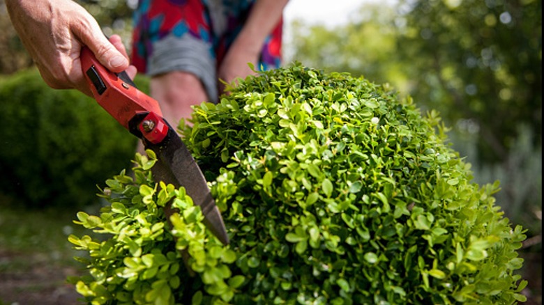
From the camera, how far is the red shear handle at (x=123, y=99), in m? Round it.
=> 0.81
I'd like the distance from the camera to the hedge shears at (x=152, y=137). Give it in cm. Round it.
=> 78
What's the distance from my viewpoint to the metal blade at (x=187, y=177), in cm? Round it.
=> 75
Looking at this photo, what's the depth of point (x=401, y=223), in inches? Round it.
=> 29
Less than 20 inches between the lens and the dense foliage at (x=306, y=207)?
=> No.
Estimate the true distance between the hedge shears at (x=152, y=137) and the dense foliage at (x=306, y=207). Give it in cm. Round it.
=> 19
